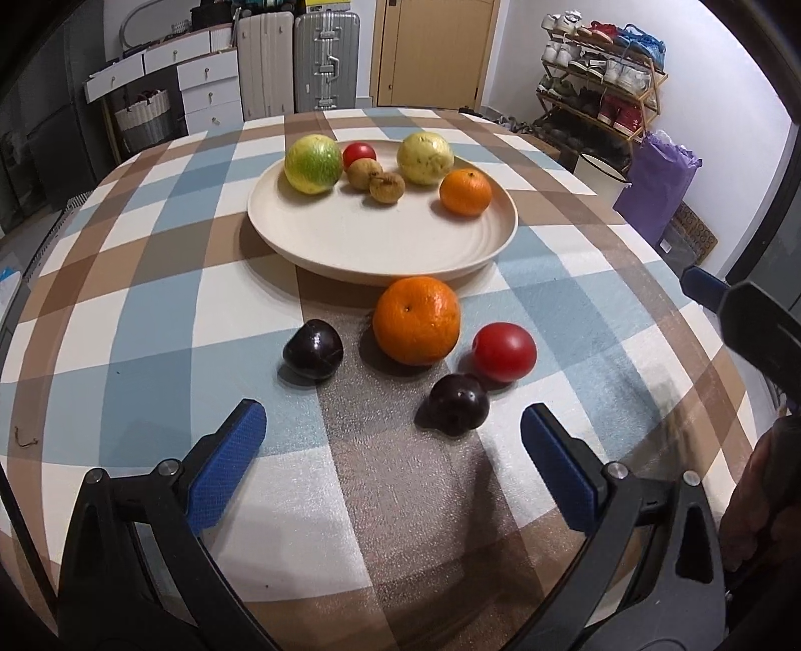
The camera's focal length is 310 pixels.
the dark plum at pixel (313, 353) physical width (centimetres) = 2.4
closer: the cream plate at pixel (338, 234) or the red tomato at pixel (504, 351) = red tomato
